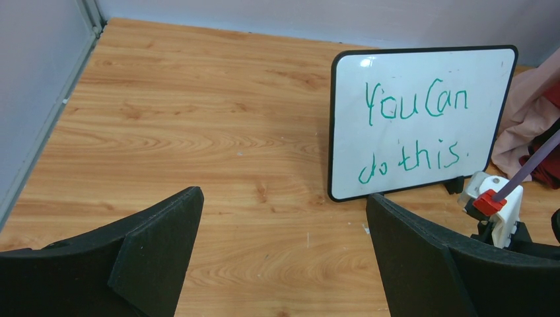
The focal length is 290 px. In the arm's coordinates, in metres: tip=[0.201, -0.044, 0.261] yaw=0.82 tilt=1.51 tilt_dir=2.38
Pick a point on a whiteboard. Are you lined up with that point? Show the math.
Whiteboard: pixel (489, 86)
Spot straight below the gripper: (253, 296)
Offset right in the picture ~ 0.317 m
Offset up in the picture ~ 0.273 m
Picture right, in the arm's axes = (cos(yaw), sin(yaw)) = (cos(0.82), sin(0.82)) = (0.682, 0.731)
Picture up, in the arm's axes = (-sin(yaw), cos(yaw)) = (-0.731, 0.682)
Move = offset right * picture right + offset up * picture up = 0.317 * (0.682, 0.731) + 0.273 * (-0.731, 0.682) = (0.017, 0.418) m
New position = tip + move = (0.201, -0.044) + (0.017, 0.418) = (0.218, 0.374) m
Distance to move = sqrt(0.017**2 + 0.418**2) = 0.418 m
Lined up (within 0.02 m)? 0.418 >= 0.02, so no
